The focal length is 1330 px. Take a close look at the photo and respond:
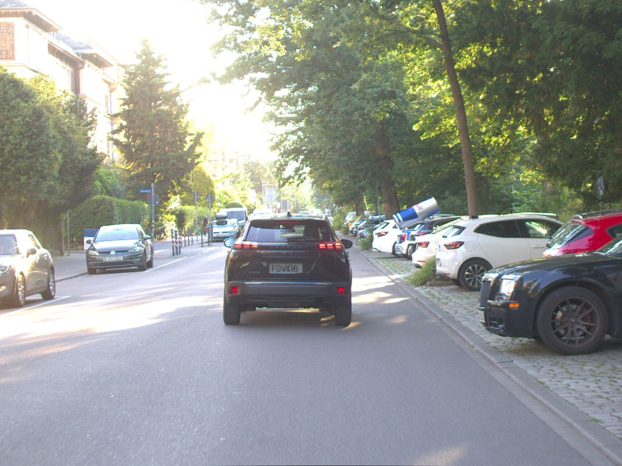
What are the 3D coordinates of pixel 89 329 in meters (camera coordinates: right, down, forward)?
(-2.78, 1.20, 16.73)

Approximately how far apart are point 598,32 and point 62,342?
1686 centimetres

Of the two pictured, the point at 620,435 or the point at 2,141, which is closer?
the point at 620,435

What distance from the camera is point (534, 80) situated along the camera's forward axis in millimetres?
28283

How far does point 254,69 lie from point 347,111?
524 cm

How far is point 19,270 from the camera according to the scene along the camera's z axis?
2386 cm

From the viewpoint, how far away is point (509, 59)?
93.4 feet

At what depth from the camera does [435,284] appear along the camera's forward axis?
28207 millimetres

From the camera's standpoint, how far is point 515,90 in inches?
1114

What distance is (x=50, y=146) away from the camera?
42963 millimetres

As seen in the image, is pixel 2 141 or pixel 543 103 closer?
pixel 543 103

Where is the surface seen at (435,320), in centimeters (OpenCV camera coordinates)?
(177, 125, 1894)

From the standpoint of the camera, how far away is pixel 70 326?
57.0 feet

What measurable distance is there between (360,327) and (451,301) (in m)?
5.51

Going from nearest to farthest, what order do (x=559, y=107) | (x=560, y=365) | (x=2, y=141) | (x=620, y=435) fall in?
(x=620, y=435) < (x=560, y=365) < (x=559, y=107) < (x=2, y=141)

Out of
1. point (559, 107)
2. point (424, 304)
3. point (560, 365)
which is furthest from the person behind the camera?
point (559, 107)

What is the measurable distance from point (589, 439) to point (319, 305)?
948 cm

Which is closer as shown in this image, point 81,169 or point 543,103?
point 543,103

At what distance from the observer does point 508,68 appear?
28.3m

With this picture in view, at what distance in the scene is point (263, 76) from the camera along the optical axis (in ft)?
190

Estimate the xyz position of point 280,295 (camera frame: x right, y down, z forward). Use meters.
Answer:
(-0.40, 0.81, 17.34)

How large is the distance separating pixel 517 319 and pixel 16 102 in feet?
103

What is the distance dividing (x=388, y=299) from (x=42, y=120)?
2177 centimetres
